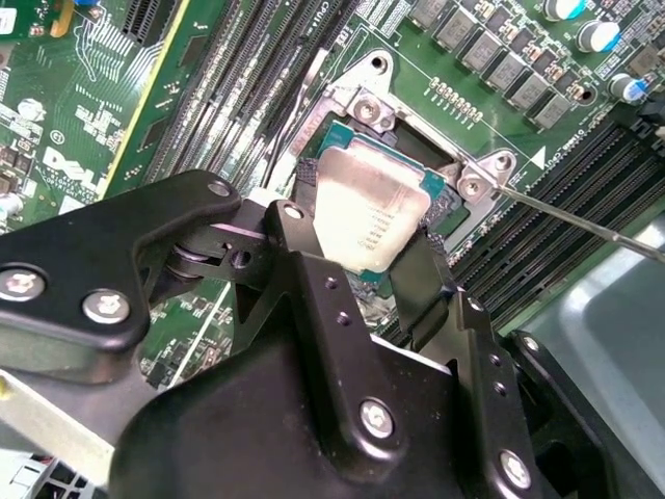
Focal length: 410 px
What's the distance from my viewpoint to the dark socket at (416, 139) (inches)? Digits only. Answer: 5.6
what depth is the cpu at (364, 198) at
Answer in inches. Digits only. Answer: 5.7
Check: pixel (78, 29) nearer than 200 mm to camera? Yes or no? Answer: Yes
